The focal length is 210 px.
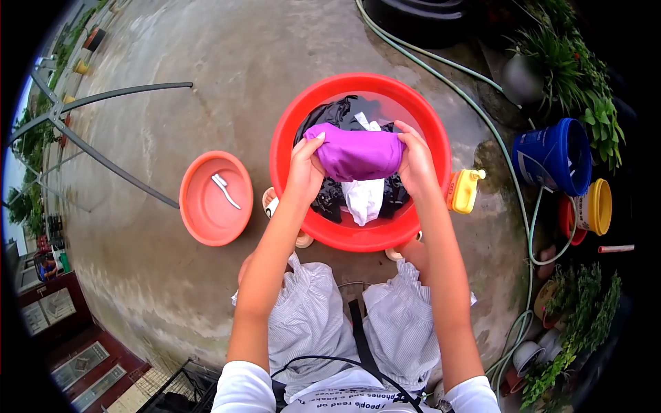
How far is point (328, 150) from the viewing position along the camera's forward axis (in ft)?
1.037

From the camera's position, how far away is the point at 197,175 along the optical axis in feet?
2.555

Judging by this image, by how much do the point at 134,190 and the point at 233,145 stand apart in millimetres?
1010

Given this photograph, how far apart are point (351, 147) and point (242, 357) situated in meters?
0.348

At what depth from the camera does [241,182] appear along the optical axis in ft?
2.773

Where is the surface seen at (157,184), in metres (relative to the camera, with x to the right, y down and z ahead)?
(-1.036, -0.119, 0.988)

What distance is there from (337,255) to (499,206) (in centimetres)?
79.3

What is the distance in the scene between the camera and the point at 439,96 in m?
0.742

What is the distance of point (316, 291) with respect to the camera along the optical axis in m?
0.463

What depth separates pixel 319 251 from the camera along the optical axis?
837 millimetres

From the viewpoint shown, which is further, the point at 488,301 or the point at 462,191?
the point at 488,301

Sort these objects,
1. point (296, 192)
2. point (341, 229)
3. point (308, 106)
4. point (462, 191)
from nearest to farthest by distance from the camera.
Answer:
point (296, 192) → point (462, 191) → point (308, 106) → point (341, 229)

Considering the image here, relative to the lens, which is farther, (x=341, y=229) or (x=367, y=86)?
(x=341, y=229)

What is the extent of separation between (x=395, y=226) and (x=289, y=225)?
0.488 m

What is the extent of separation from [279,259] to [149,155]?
1314 mm

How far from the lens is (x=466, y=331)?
226 mm

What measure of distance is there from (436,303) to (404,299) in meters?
0.111

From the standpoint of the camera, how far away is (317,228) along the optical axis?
0.759m

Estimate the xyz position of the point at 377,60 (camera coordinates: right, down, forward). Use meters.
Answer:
(0.232, -0.654, 0.777)

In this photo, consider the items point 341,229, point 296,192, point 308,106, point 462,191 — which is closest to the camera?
point 296,192

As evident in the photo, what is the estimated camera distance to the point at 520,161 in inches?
25.30

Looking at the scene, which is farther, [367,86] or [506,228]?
[506,228]

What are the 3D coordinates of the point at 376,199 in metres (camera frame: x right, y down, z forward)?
(0.172, -0.017, 0.712)
